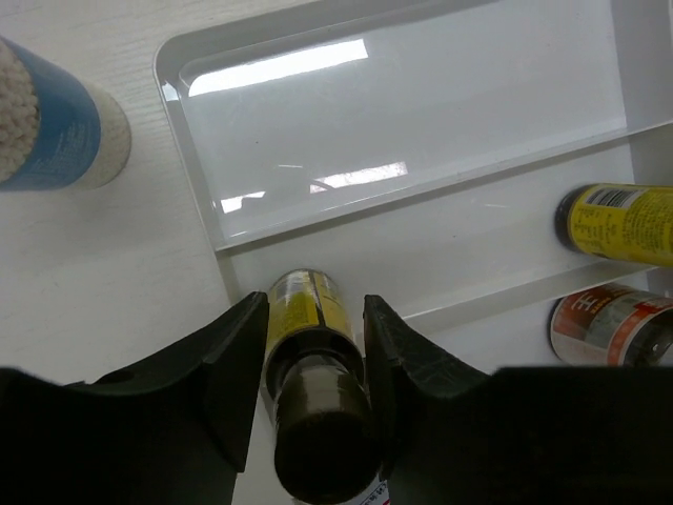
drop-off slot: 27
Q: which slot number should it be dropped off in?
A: slot 27
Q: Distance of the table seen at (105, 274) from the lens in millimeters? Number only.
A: 243
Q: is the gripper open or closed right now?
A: it's partly closed, with its fingers on either side of a dark-topped bottle.
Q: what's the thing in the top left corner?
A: it's a clear container with a blue label, full of small white pieces.
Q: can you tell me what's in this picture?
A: a black gripper is around a dark-topped bottle with a yellow label, over a white tray with compartments, with two more labelled bottles on the right and a blue-labelled container on the left.
